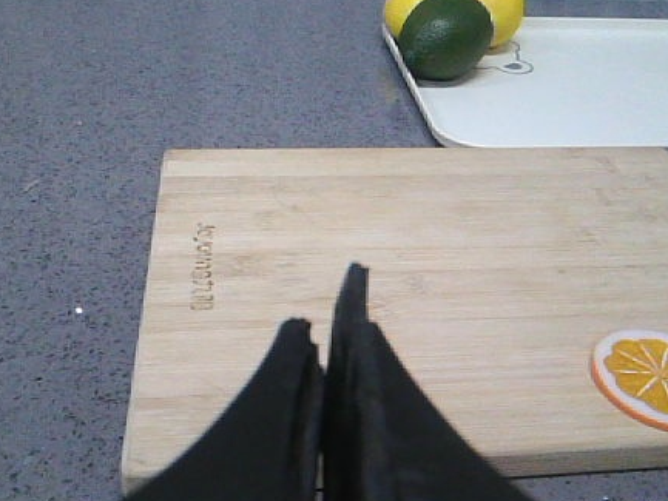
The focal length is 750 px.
The point at 306,147 sits 51.3 cm from the camera.
The camera depth at the point at 596,389 is 32.1 cm.
In the depth comparison of the point at 630,148 and the point at 233,490, the closer one is the point at 233,490.
The point at 516,423 is at a depth of 30.3 cm.
The camera depth at the point at 403,449 is 8.3 cm.
The distance between the lens and the point at 218,370 is 31.5 cm.
